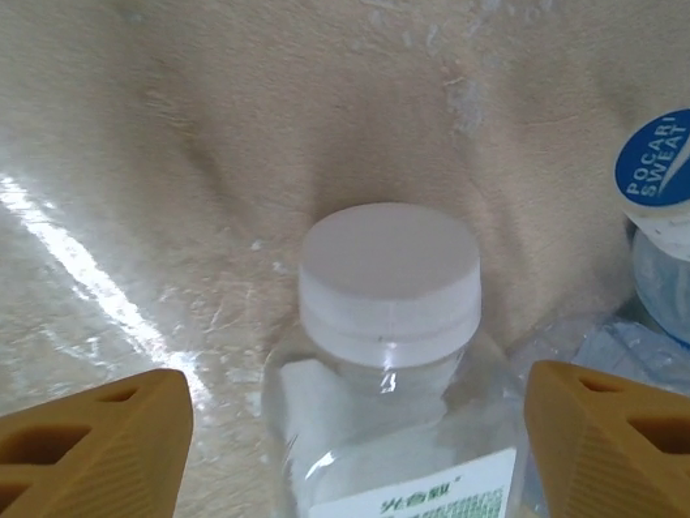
Operator: Please indicate whether the gripper jaws are to the right or left of the white label in the image.
Robot: Left.
Operator: I need the image direction: is the cap near [390, 290] up or down from the white label in this shot?
Robot: Up.
